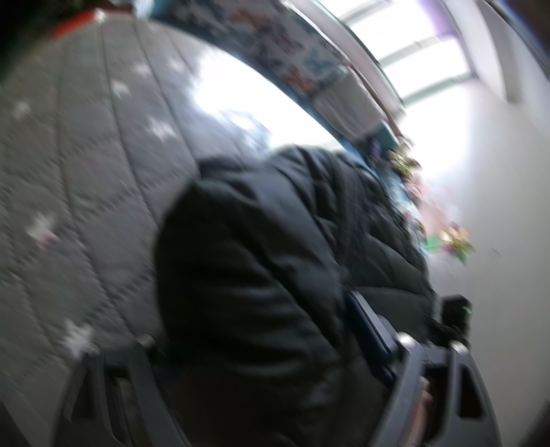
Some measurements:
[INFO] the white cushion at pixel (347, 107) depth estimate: 165.4 cm
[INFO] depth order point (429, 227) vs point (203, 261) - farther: Point (429, 227)
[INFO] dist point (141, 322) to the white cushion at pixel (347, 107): 216.8 cm
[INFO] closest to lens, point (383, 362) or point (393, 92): Point (383, 362)
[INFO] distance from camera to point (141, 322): 12.0 cm
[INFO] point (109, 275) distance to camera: 11.4 cm
